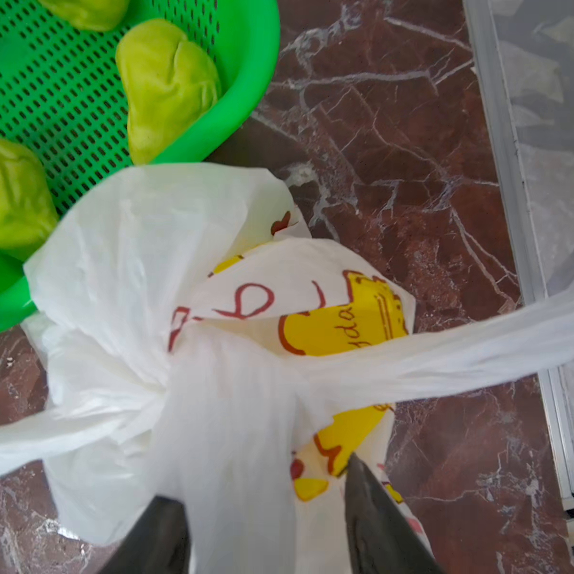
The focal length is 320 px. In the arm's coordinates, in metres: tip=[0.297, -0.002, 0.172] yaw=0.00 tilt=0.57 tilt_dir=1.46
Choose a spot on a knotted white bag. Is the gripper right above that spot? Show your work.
Knotted white bag: at (126, 237)
Spot straight below the gripper: (255, 378)
Offset right in the image ≈ -0.046 m
Offset up in the image ≈ 0.065 m
Image right, in the arm's axes = (cos(yaw), sin(yaw)) = (cos(0.00), sin(0.00)) = (1.000, 0.000)
Image up, in the arm's axes = (-sin(yaw), cos(yaw)) = (0.000, 1.000)
Move = offset right × image right + offset up × image up = -0.046 × (1.000, 0.000) + 0.065 × (0.000, 1.000) = (-0.046, 0.065) m
New position = tip + move = (0.297, -0.002) + (-0.046, 0.065) = (0.251, 0.063) m
Length of the move = √((-0.046)² + 0.065²) = 0.080 m
Lined up (within 0.02 m)? 0.080 ≥ 0.02, so no
